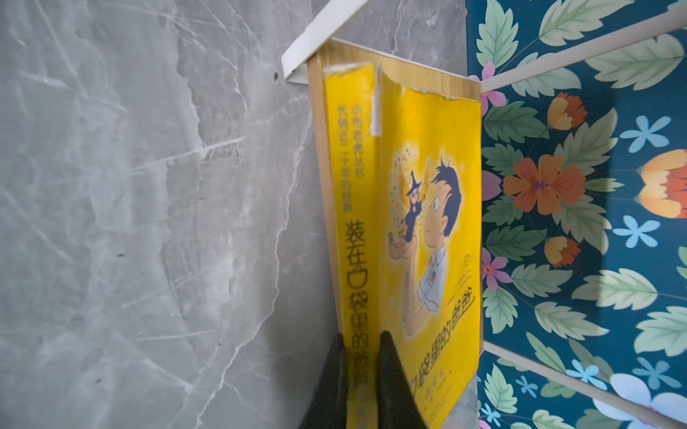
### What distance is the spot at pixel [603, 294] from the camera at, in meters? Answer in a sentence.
I'd estimate 0.285 m.

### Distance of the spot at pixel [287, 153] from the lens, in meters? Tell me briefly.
Looks like 0.156 m.

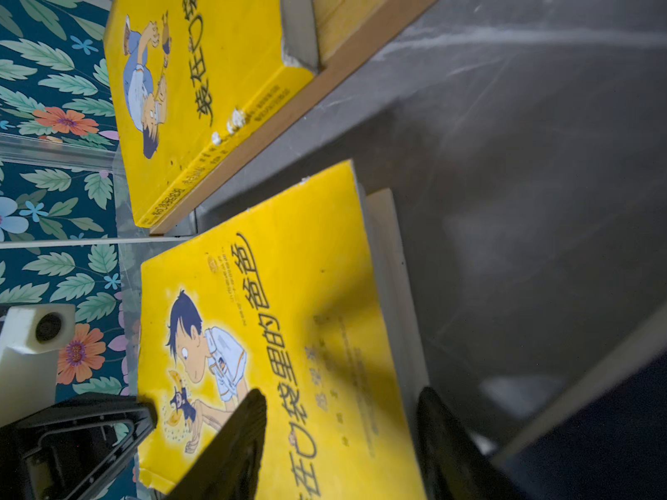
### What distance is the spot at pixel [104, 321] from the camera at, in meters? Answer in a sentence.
I'd estimate 0.611 m.

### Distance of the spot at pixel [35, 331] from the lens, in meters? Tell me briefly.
Looks like 0.205 m.

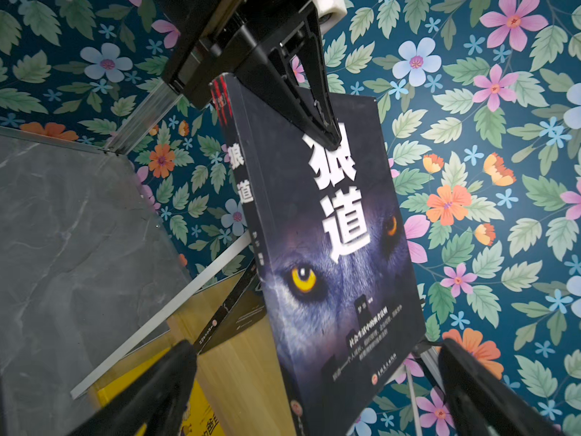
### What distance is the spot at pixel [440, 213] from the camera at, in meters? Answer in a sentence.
I'd estimate 0.455 m.

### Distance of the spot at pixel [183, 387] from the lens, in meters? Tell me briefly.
Looks like 0.087 m.

